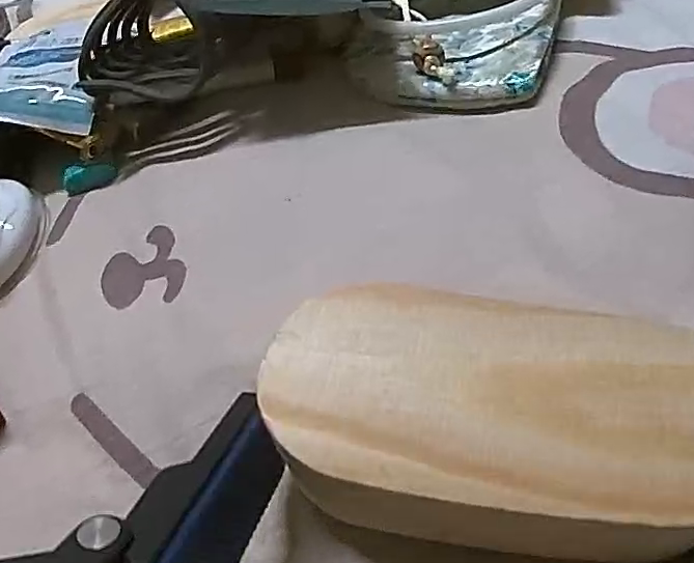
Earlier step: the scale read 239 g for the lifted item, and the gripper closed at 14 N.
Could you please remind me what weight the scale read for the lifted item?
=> 239 g
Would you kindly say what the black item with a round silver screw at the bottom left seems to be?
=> It appears to be part of the gripper, likely one of its fingers or jaws.
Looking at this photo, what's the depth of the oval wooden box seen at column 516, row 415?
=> 9.4 cm
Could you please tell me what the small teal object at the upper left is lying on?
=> It is lying on a pale cloth with a darker printed pattern.
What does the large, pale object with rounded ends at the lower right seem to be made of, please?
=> Light-coloured wood
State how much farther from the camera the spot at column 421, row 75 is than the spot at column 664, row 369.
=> 11.6 cm
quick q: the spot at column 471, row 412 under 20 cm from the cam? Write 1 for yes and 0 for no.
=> 1
